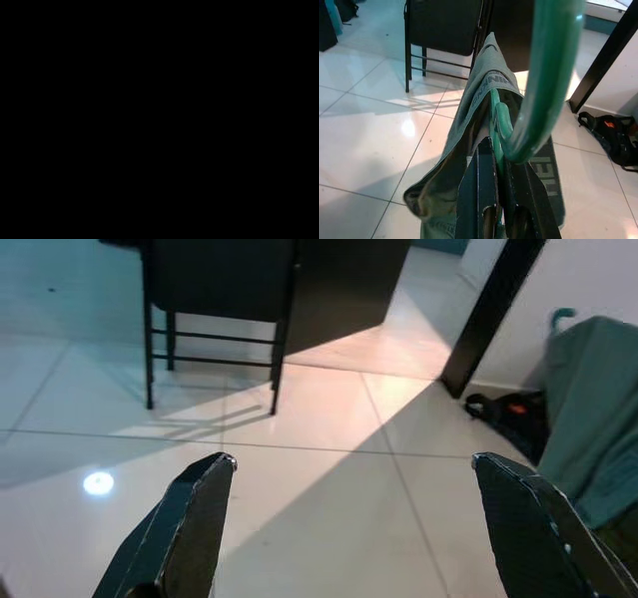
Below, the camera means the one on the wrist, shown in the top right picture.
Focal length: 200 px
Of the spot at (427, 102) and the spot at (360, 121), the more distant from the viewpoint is the spot at (427, 102).
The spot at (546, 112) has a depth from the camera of 6.0 cm.
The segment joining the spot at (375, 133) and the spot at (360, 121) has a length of 11.2 cm.
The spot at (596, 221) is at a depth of 87.0 cm.
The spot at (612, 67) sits 114.6 cm from the camera.
